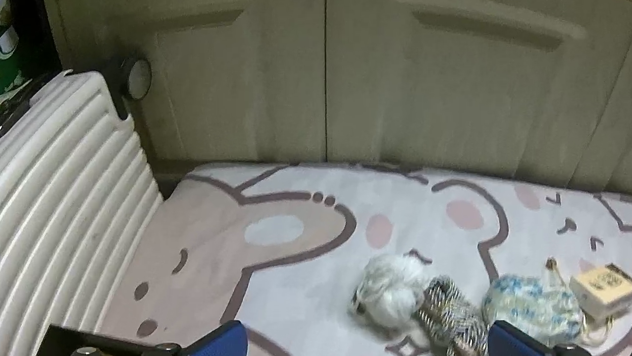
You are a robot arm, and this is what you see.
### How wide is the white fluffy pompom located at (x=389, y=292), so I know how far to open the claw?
roughly 5.9 centimetres

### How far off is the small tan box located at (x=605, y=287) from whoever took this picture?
roughly 34.8 centimetres

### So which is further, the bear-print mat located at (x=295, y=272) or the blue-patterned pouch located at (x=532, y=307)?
the bear-print mat

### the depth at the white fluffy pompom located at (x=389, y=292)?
roughly 31.9 centimetres

